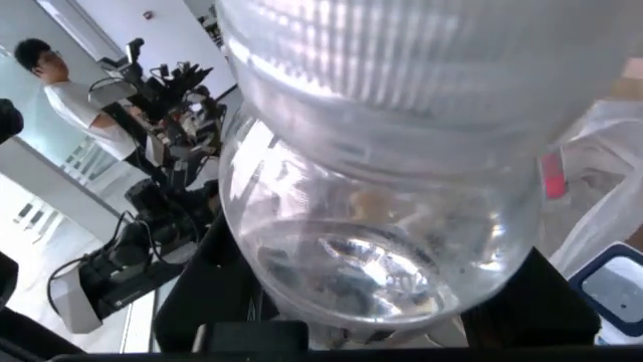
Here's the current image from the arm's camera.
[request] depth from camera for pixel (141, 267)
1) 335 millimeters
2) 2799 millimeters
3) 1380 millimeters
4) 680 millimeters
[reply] 4)
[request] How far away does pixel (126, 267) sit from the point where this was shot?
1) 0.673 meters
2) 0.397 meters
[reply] 1)
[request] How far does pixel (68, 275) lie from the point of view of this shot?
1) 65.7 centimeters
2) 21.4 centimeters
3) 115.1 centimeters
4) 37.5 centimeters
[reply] 1)
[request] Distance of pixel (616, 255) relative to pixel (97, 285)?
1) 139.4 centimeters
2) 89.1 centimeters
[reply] 2)
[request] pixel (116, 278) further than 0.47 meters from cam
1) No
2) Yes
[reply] 2)
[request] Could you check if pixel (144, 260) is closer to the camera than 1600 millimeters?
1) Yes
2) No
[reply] 1)
